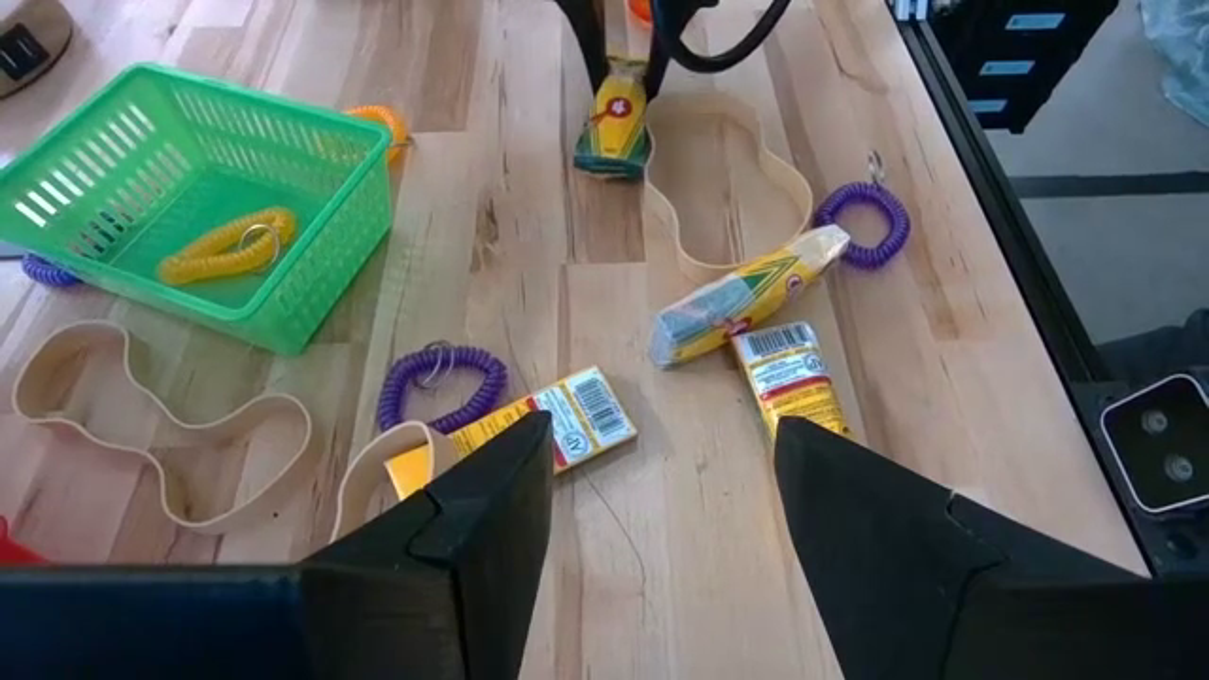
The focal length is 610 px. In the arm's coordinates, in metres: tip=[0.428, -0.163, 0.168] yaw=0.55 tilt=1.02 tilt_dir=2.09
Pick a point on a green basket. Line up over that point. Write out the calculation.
Green basket: at (286, 305)
Spot straight below the gripper: (621, 641)
Error right in the image ≈ -0.141 m
Error up in the image ≈ 0.118 m
Image right, in the arm's axes = (cos(yaw), sin(yaw)) = (cos(0.55), sin(0.55)) = (0.853, 0.523)
Image up, in the arm's axes = (-sin(yaw), cos(yaw)) = (-0.523, 0.853)
Move = error right · image right + error up · image up = -0.141 · (0.853, 0.523) + 0.118 · (-0.523, 0.853) = (-0.182, 0.027) m
Target = tip + move = (0.428, -0.163) + (-0.182, 0.027) = (0.246, -0.136) m
Distance to move = √((-0.182)² + 0.027²) = 0.184 m
Lined up before moving (within 0.02 m)? 0.184 ≥ 0.02, so no
